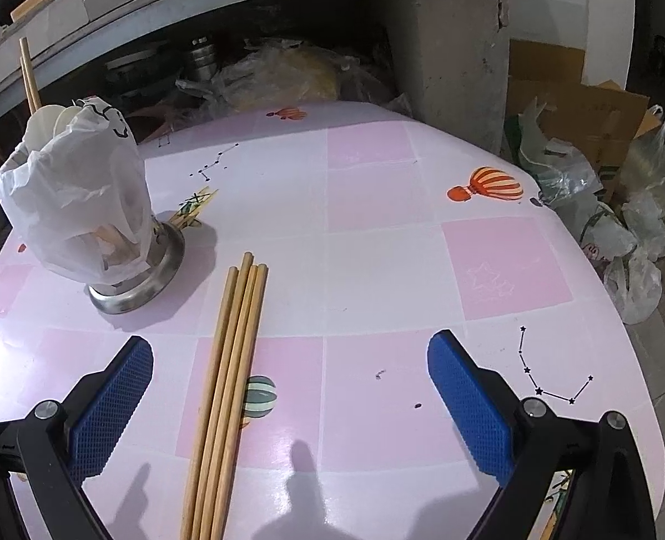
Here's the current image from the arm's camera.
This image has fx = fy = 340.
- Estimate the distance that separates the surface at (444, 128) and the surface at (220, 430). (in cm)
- Around 45.6 cm
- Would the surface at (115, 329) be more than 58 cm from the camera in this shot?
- No
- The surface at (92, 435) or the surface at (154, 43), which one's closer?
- The surface at (92, 435)
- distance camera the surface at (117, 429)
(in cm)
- Around 7.7 cm
